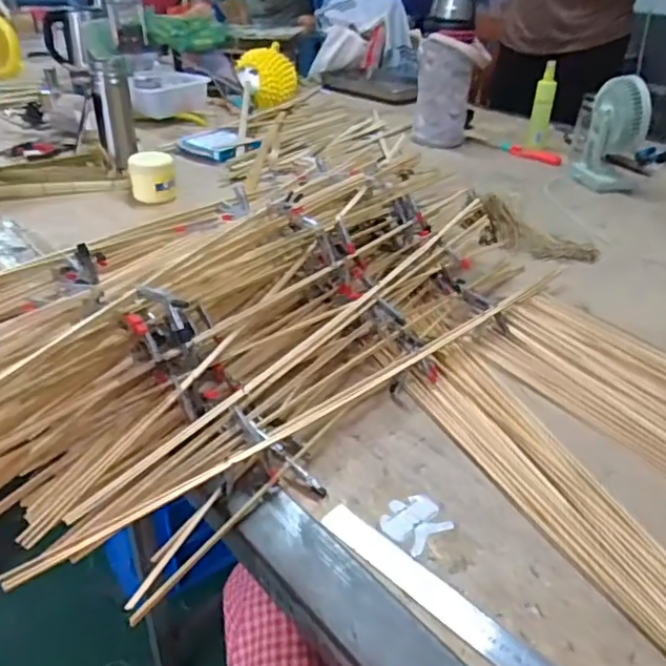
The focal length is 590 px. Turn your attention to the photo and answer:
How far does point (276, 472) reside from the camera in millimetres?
540

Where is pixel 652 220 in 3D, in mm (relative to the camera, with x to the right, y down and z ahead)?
(587, -207, 1083)

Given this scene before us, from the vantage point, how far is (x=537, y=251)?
0.98 m

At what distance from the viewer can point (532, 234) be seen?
99.4cm

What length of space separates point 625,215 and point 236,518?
36.34 inches

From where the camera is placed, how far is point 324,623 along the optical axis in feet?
1.40

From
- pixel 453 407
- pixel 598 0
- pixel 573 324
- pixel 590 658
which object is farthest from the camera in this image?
pixel 598 0

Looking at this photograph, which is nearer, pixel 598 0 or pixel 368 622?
pixel 368 622

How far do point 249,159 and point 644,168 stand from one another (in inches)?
36.12

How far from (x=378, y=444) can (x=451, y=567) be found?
143 mm

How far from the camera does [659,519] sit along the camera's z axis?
524 mm

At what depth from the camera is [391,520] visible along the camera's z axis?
0.51m

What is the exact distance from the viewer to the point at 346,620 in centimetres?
42.7

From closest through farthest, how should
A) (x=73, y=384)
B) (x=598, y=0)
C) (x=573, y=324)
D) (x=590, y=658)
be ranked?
1. (x=590, y=658)
2. (x=73, y=384)
3. (x=573, y=324)
4. (x=598, y=0)

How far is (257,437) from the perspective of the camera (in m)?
0.52

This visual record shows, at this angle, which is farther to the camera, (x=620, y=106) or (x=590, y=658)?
(x=620, y=106)

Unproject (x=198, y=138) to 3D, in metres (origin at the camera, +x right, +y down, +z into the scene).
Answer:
(-0.317, -0.458, 1.385)

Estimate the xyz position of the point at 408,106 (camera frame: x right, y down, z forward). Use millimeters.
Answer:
(233, -702, 1830)

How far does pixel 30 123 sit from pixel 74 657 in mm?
1174

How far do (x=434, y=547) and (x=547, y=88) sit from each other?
130.0 cm

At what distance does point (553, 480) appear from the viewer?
0.55 meters

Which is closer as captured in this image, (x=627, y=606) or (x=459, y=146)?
(x=627, y=606)

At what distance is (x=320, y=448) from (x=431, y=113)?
1.08 meters
